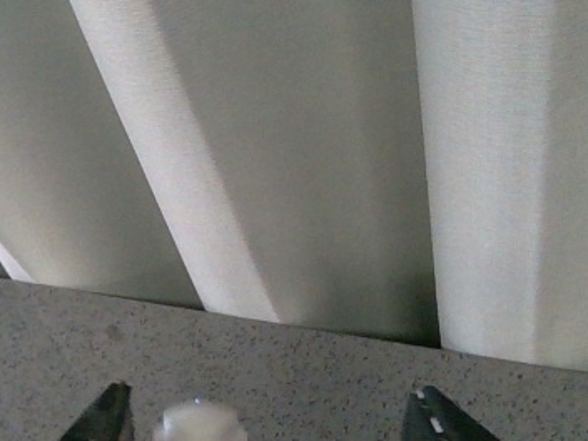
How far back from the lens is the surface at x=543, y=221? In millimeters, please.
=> ~245 millimeters
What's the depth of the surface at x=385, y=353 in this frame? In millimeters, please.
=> ~331 millimeters
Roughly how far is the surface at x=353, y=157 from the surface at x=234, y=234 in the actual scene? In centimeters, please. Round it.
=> ~7 centimeters
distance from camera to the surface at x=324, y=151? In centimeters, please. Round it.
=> ~32 centimeters
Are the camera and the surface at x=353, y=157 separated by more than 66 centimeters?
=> no
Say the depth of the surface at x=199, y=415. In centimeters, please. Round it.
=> ~10 centimeters
